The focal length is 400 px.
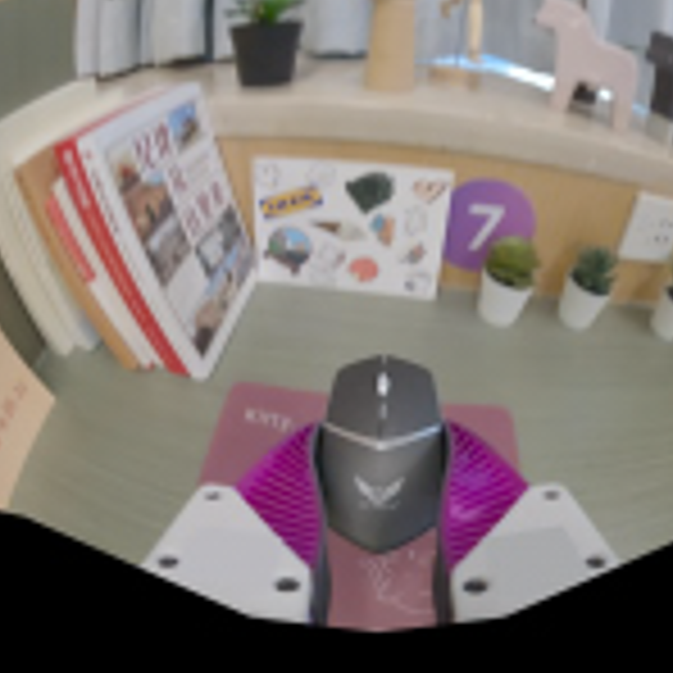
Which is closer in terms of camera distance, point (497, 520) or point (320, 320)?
point (497, 520)

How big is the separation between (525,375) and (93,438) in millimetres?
437

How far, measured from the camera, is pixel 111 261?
28.3cm

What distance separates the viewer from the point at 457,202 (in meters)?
0.390

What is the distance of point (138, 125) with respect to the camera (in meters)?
0.259

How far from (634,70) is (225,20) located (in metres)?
0.638

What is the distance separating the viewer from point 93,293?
312mm

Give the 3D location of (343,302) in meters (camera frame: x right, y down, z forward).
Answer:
(0.007, -0.038, 0.453)

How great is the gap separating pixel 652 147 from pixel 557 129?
0.153 metres

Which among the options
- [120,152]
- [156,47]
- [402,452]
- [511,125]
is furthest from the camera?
[156,47]

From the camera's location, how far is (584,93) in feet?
1.339

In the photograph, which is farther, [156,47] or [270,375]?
[156,47]

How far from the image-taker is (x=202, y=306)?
0.369 meters

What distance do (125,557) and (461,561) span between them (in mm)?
299

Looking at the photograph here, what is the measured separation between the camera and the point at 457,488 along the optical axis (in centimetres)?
10.6

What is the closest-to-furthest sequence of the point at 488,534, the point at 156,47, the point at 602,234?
1. the point at 488,534
2. the point at 602,234
3. the point at 156,47

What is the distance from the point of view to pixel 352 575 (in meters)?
0.254

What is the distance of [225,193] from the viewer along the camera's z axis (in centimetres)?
40.1

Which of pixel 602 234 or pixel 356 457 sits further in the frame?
pixel 602 234

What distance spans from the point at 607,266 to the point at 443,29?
1.585 ft

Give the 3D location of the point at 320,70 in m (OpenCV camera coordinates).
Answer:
(-0.031, -0.363, 0.461)

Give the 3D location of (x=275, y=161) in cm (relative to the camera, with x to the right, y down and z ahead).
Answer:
(-6.8, -18.0, 38.5)

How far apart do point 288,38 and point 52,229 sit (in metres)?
0.310
